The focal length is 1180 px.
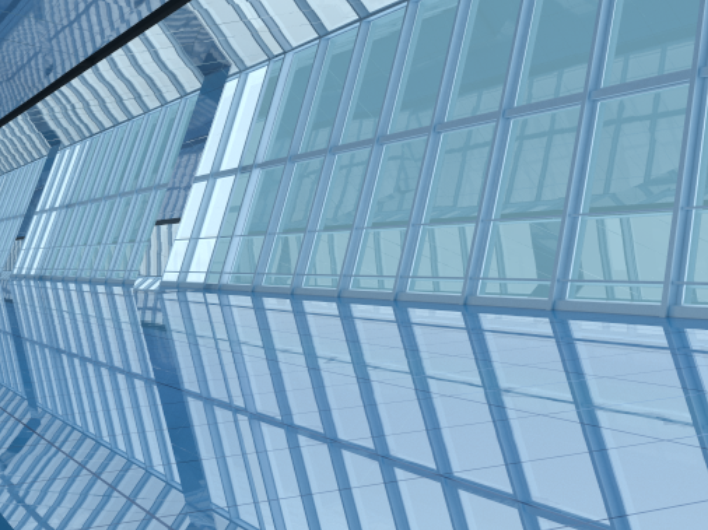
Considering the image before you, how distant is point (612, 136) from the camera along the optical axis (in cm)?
4234

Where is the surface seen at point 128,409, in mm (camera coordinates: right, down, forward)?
(-1195, 694, 7268)

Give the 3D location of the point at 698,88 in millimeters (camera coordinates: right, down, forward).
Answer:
(3401, -1594, 11791)

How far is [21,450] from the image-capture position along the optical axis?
603cm

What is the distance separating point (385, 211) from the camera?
126 ft

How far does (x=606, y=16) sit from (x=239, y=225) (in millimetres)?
12194

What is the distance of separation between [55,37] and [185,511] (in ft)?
46.0

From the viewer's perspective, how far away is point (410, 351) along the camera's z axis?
9.63m

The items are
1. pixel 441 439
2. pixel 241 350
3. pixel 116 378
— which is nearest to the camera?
pixel 441 439

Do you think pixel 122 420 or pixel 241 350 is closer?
pixel 122 420

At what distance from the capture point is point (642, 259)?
42600mm

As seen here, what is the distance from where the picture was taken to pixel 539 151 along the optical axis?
133 feet

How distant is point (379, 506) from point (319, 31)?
1807 cm

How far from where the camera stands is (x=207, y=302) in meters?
19.2

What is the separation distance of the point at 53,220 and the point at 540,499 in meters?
39.8

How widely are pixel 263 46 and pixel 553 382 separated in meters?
16.1

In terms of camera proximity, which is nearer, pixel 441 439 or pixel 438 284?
pixel 441 439

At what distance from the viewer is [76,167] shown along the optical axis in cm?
4286

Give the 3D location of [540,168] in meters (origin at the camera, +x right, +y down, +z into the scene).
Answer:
(6.10, -2.91, 40.47)

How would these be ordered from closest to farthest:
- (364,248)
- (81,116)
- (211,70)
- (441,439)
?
(441,439)
(211,70)
(81,116)
(364,248)

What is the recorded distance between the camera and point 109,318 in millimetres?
16467

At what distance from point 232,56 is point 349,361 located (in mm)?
14901

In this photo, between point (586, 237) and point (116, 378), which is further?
point (586, 237)
